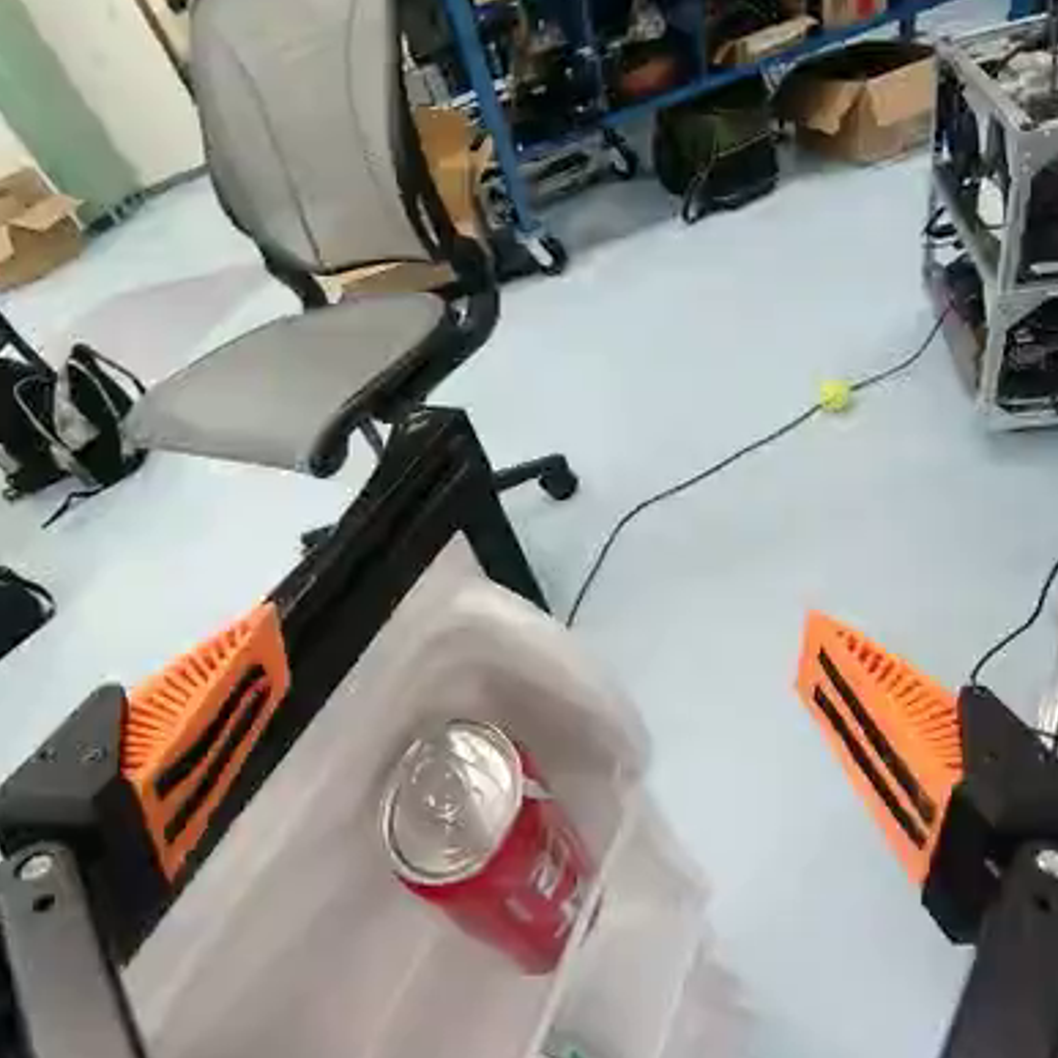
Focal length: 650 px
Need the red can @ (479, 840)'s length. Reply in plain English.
Around 3.4 in long.
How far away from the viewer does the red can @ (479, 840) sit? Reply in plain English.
Somewhere near 8.2 in.
